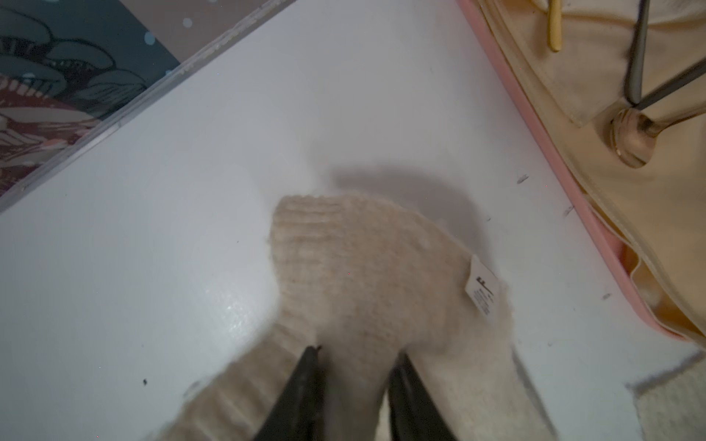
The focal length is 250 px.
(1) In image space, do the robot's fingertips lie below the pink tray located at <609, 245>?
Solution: yes
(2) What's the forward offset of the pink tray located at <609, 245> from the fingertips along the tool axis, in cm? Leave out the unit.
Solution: 8
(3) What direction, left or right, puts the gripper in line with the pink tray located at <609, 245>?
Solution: right
